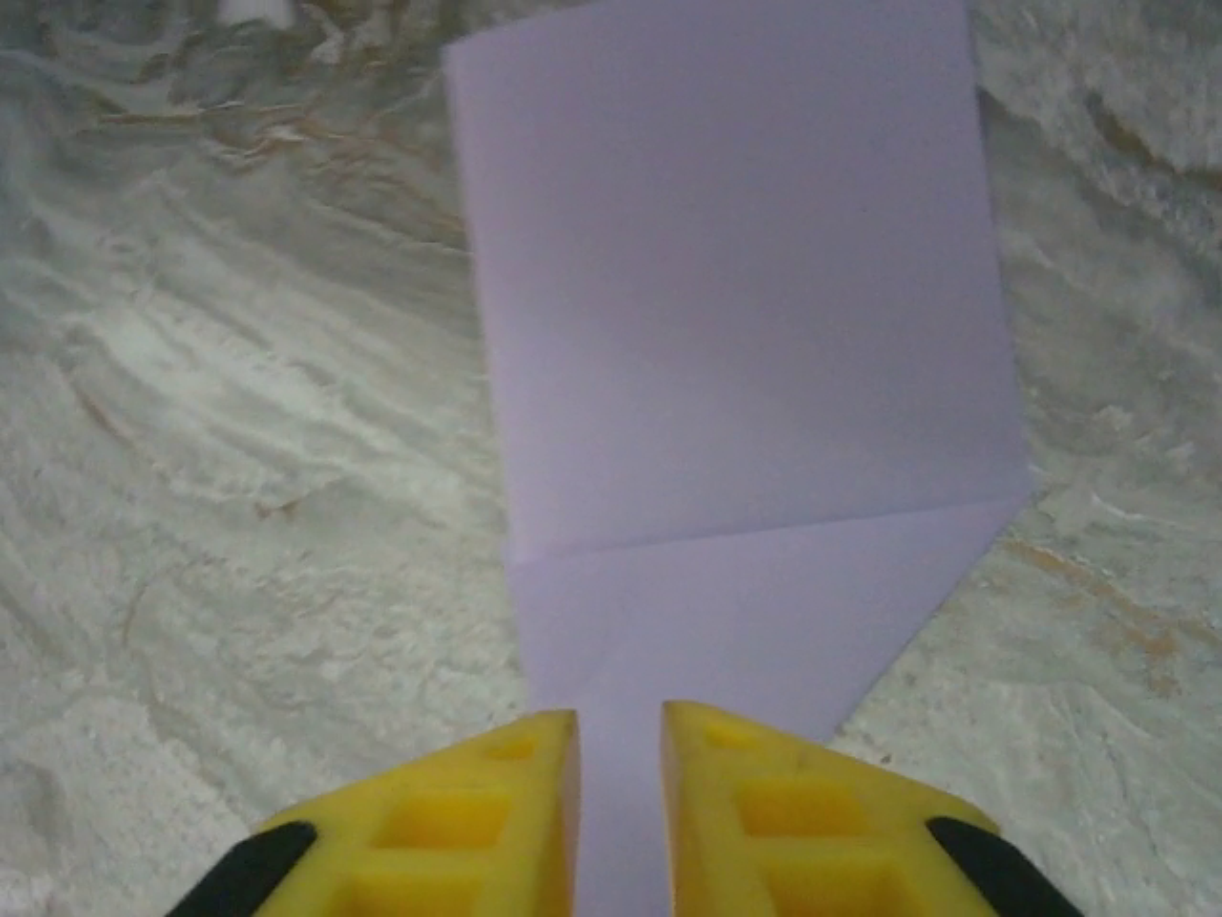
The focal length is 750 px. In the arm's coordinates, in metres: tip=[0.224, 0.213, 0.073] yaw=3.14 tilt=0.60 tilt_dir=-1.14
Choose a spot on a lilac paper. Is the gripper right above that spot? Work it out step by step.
Lilac paper: pixel (736, 287)
Spot straight below the gripper: (700, 661)
Offset right in the image ≈ 0.010 m
Offset up in the image ≈ 0.075 m
Image right, in the arm's axes = (cos(yaw), sin(yaw)) = (cos(3.14), sin(3.14)) = (-1.000, 0.002)
Image up, in the arm's axes = (-sin(yaw), cos(yaw)) = (-0.002, -1.000)
Move = offset right × image right + offset up × image up = 0.010 × (-1.000, 0.002) + 0.075 × (-0.002, -1.000) = (-0.010, -0.075) m
Goal = tip + move = (0.224, 0.213) + (-0.010, -0.075) = (0.214, 0.138) m
Length of the move = √((-0.010)² + (-0.075)²) = 0.076 m
Lined up (within 0.02 m)? 0.076 ≥ 0.02, so no
